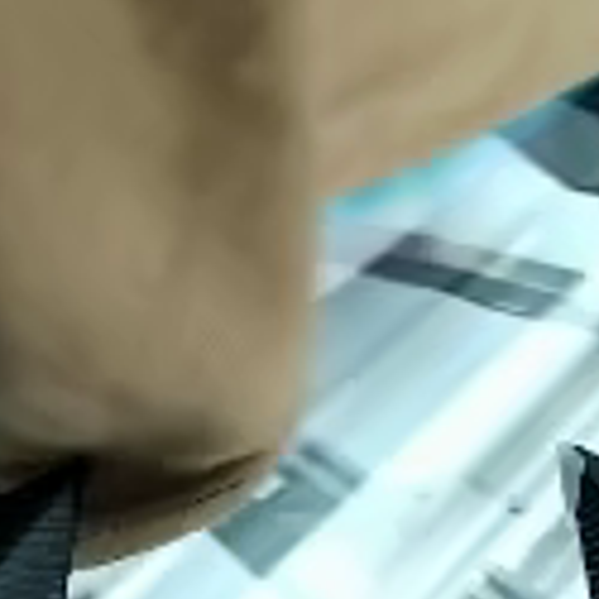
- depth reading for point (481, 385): 17.0 inches
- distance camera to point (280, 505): 14.1 inches
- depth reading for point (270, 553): 14.4 inches
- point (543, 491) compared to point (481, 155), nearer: Point (481, 155)
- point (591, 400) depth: 20.5 inches
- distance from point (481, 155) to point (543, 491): 7.9 inches
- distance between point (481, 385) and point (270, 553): 4.5 inches
